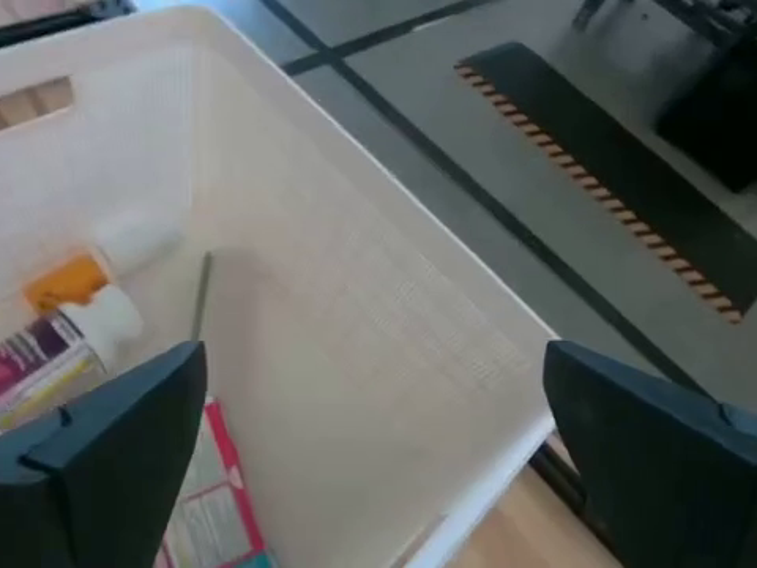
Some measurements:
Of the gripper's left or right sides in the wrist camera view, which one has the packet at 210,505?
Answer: left
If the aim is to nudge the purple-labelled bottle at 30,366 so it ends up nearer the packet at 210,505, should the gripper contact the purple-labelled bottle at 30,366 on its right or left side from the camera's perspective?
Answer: left
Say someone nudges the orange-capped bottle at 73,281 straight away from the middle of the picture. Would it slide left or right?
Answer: left
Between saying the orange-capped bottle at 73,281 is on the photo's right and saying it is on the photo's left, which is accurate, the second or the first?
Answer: the second
